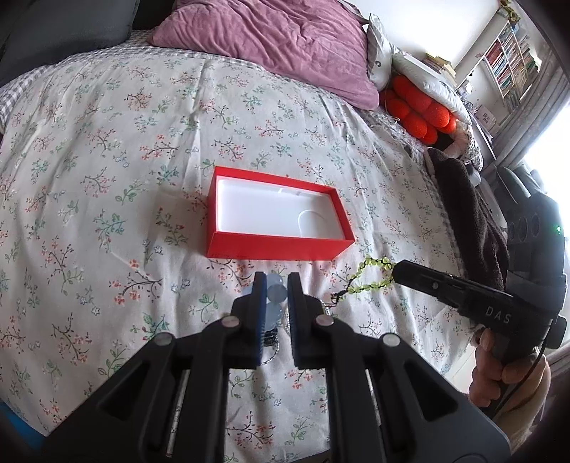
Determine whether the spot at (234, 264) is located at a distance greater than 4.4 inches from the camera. yes
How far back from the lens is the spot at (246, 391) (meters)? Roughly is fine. 0.18 meters
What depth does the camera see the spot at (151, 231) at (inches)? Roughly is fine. 9 inches
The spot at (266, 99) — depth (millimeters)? 411 millimeters
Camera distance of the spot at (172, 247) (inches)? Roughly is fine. 9 inches
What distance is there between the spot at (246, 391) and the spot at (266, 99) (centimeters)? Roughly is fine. 50 centimeters
